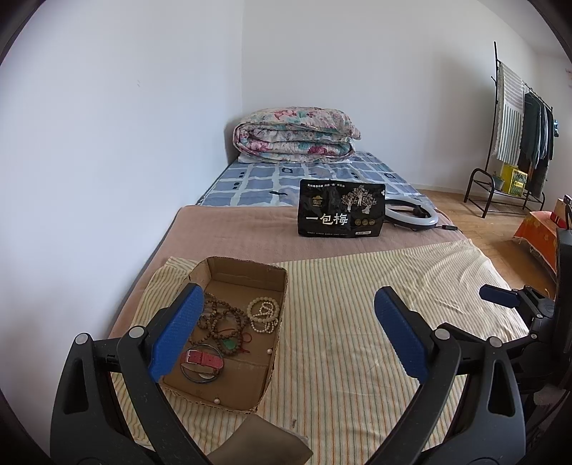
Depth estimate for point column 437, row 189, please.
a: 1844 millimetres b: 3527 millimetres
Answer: a
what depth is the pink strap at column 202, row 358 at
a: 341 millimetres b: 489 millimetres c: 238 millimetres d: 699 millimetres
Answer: c
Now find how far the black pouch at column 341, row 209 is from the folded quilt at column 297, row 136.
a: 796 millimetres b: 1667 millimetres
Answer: a
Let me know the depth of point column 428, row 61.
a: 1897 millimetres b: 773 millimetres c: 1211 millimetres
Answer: c
